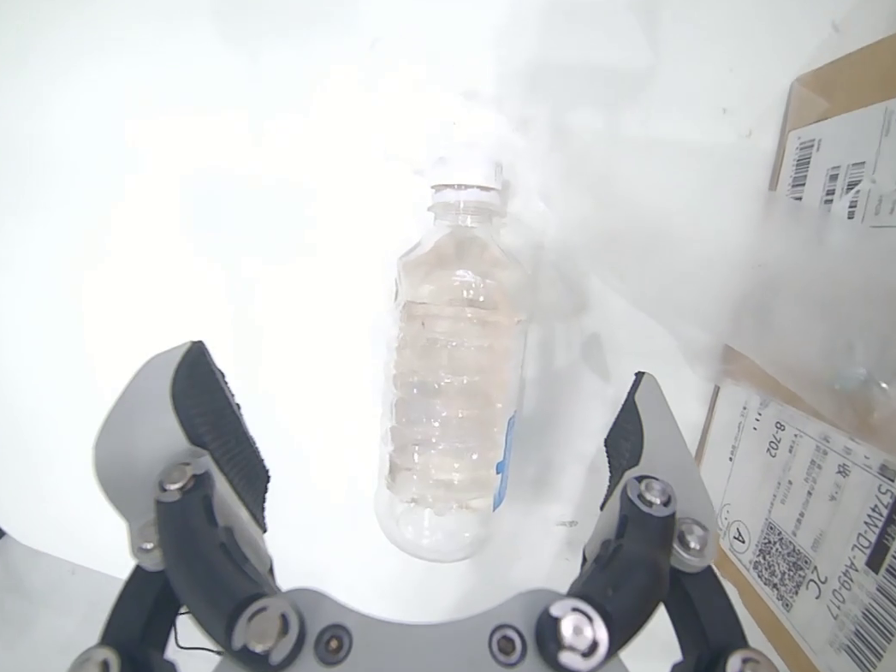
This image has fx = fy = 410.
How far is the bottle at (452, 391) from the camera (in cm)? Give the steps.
Physical span ≈ 17.6 cm
Edge pixels: (438, 560), (474, 154)
Apparent span = √((474 - 438)² + (560 - 154)²) = 408 px
Distance = focal length × physical span / apparent span = 410 × 17.6 / 408 = 17.7 cm
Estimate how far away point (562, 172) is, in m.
0.197
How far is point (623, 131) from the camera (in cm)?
19.0
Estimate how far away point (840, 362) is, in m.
0.147
